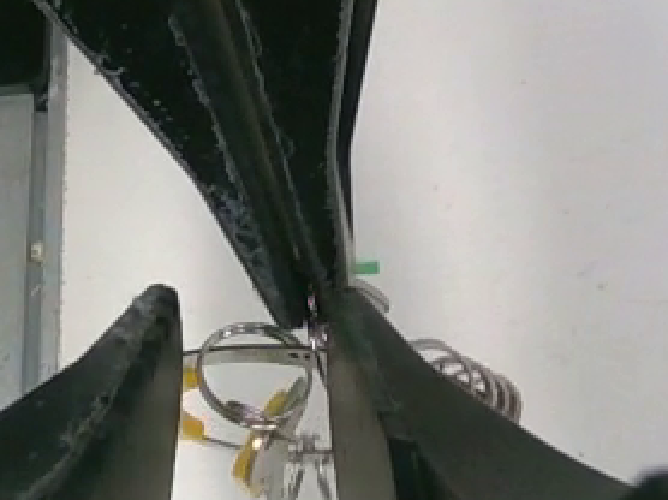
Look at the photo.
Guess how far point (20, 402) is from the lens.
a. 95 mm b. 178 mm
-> a.
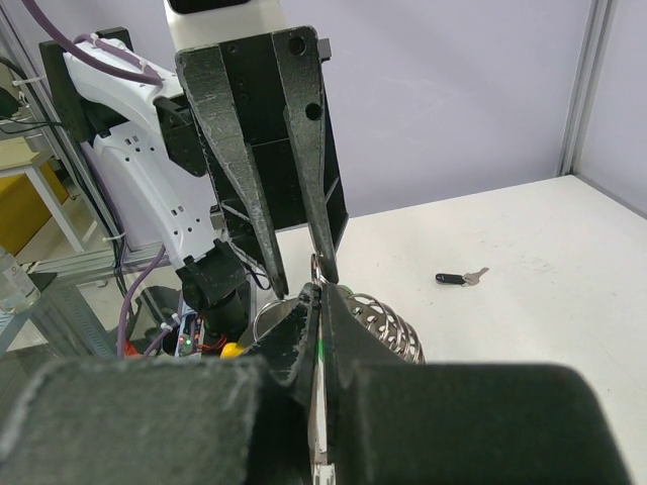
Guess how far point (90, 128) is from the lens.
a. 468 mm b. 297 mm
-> a.
